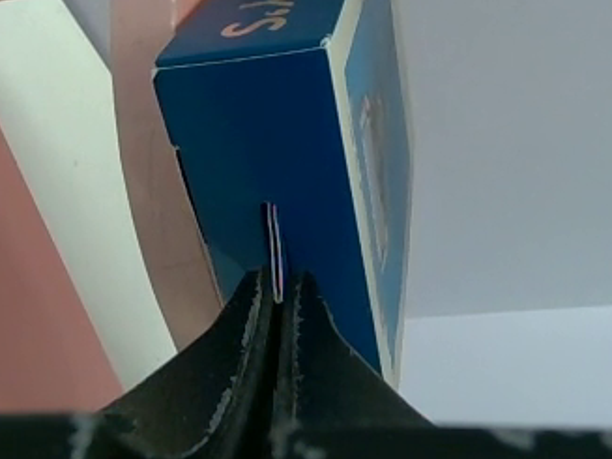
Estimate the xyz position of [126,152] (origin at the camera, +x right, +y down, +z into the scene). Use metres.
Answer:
(-0.039, -0.017, 0.159)

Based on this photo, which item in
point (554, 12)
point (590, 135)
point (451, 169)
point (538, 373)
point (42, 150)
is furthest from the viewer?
point (538, 373)

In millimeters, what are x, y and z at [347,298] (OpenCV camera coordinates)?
(9, 14, 156)

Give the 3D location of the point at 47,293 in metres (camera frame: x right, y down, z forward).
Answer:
(-0.136, 0.033, 0.391)

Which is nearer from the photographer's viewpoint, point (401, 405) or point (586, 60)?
point (401, 405)

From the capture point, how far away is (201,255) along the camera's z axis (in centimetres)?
16.1

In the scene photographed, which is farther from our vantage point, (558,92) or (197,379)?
(558,92)

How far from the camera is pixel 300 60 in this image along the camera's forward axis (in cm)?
13.2

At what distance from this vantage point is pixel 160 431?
0.072 metres

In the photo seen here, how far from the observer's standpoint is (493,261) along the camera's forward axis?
78.1cm

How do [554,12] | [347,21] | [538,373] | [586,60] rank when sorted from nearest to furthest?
[347,21] < [554,12] < [586,60] < [538,373]

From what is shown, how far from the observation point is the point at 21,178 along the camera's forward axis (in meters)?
0.373

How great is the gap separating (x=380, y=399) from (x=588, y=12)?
0.469 meters

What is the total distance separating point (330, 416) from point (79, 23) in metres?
0.478

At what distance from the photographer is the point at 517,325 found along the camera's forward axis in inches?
34.23

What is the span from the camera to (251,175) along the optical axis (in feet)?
0.473

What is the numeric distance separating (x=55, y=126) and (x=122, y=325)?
15.0 centimetres

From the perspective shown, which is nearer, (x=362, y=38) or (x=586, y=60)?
(x=362, y=38)

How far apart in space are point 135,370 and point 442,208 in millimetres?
325

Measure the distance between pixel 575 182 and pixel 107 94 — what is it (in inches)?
16.02

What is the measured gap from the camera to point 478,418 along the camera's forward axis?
2.717 ft

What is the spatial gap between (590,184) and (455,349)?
0.297 m

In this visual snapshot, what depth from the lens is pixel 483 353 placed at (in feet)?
2.831
